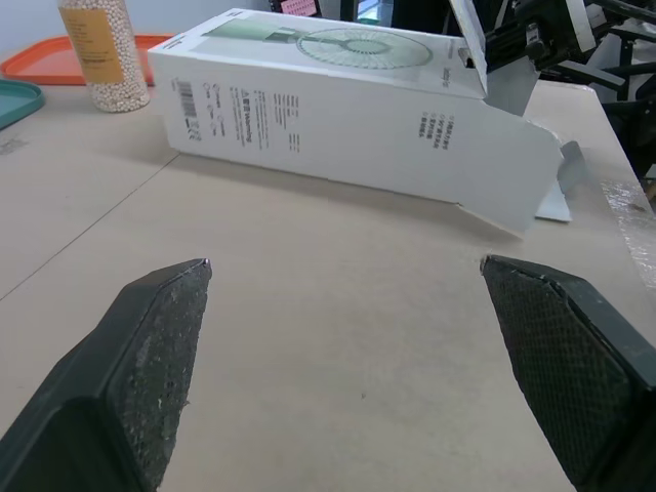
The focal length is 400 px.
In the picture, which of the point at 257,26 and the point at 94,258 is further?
the point at 257,26

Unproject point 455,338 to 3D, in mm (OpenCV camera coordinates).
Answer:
(66, 49, 211)

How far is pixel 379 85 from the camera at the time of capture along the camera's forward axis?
26.5cm

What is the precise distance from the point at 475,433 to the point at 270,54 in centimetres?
27.3

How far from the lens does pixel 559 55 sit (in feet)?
0.975

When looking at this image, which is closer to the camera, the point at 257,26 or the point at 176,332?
the point at 176,332

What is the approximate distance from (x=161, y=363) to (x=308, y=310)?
0.154 metres

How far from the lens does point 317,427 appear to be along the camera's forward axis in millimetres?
171

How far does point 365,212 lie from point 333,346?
0.391ft

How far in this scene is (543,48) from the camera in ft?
0.954

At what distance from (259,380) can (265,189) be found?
16.3cm

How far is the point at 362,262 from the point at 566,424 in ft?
0.608

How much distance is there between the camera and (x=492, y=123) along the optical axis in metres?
0.256

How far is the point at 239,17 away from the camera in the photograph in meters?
0.373

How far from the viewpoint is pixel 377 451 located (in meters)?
0.165

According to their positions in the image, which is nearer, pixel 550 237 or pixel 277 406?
pixel 277 406

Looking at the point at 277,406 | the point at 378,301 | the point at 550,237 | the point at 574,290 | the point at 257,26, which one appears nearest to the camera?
the point at 574,290

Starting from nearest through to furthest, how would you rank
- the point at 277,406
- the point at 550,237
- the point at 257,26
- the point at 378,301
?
1. the point at 277,406
2. the point at 378,301
3. the point at 550,237
4. the point at 257,26

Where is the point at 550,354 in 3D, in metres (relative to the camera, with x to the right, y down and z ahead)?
(0.041, 0.020, 0.074)

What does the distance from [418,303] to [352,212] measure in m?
0.092

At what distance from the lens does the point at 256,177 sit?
0.320 m

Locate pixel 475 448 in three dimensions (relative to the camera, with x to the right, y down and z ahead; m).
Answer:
(0.061, 0.085, 0.168)

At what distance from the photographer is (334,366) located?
19.5 centimetres
